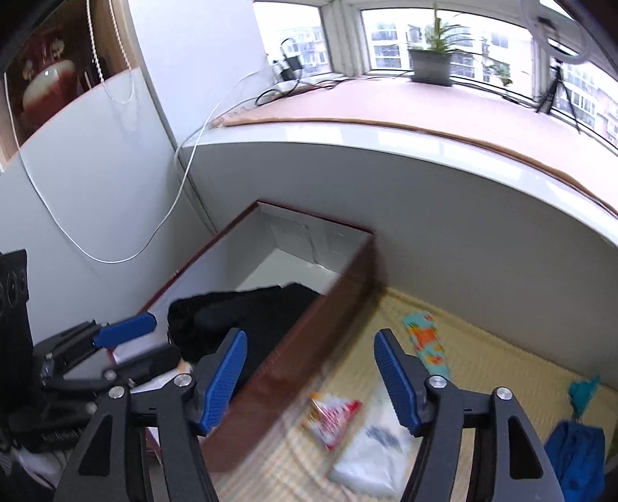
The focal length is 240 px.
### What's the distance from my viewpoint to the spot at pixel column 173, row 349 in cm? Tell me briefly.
Somewhere near 12.3 cm.

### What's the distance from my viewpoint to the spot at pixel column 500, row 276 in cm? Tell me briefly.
Somewhere near 18.2 cm.

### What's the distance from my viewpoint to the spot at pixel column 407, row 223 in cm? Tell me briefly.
Somewhere near 22.4 cm.

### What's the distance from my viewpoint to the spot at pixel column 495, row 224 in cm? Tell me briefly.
Somewhere near 15.8 cm.

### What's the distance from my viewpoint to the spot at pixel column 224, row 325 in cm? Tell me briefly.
Somewhere near 22.7 cm.

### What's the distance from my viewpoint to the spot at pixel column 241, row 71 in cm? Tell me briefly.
Somewhere near 43.1 cm.

